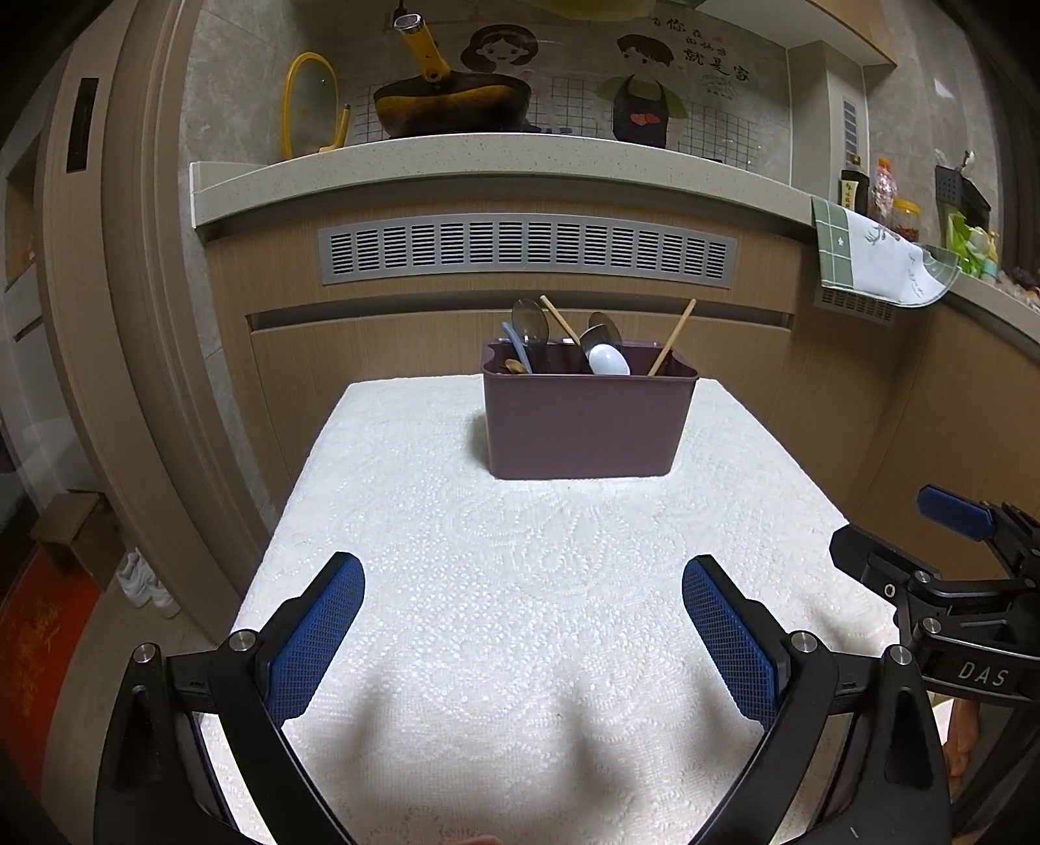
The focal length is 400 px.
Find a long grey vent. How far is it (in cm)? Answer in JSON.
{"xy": [439, 242], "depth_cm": 46.6}
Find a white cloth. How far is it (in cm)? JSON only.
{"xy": [521, 682], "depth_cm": 20.4}
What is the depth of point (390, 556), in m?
0.28
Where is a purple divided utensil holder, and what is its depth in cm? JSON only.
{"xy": [569, 424], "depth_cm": 33.6}
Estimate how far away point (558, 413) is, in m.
0.33
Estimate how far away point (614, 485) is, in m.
0.36
